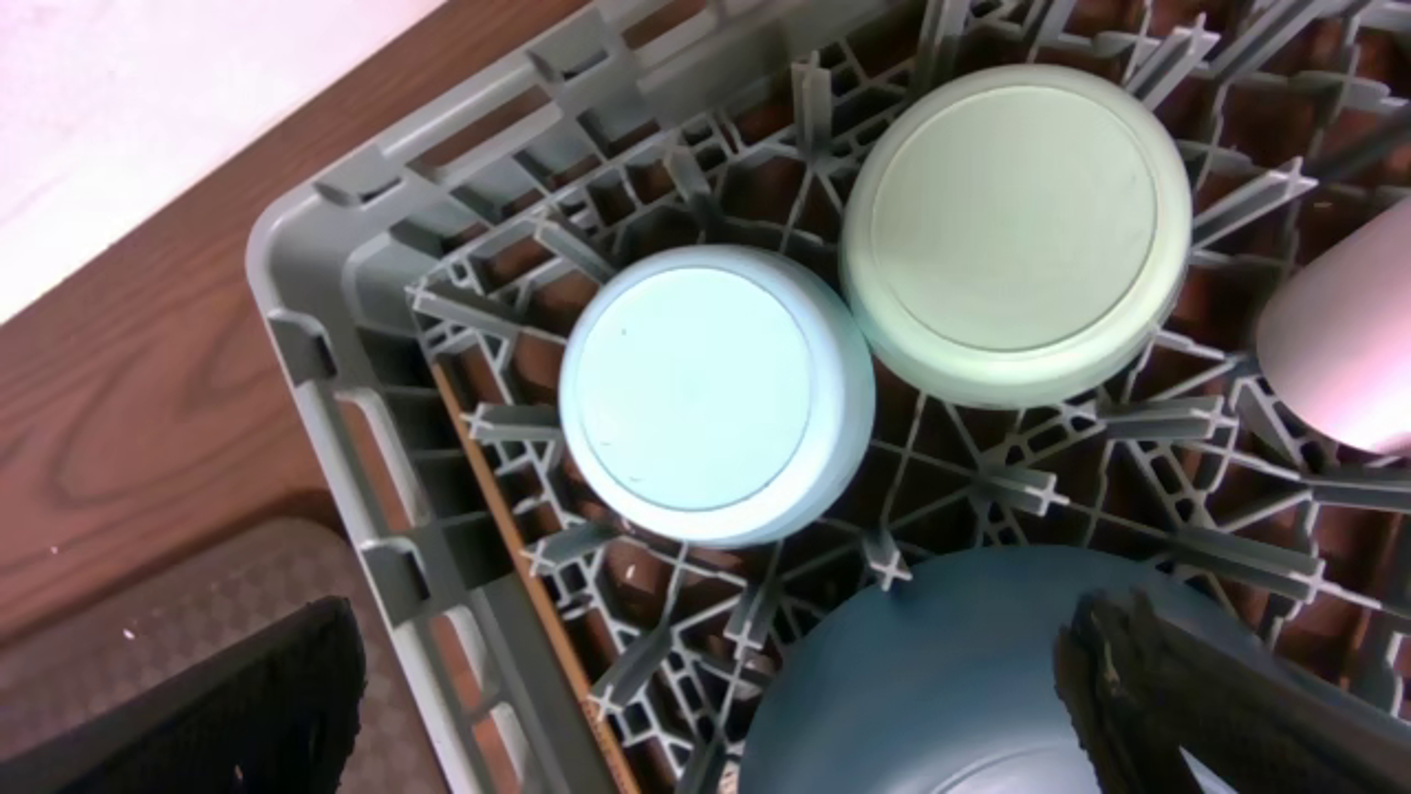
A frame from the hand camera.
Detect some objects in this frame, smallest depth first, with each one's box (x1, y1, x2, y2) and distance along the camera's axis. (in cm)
pink cup: [1257, 201, 1411, 454]; 21.9 cm
light blue cup: [560, 245, 875, 547]; 23.3 cm
gray plastic dish rack: [247, 0, 1411, 792]; 34.4 cm
brown mat: [0, 521, 448, 794]; 38.6 cm

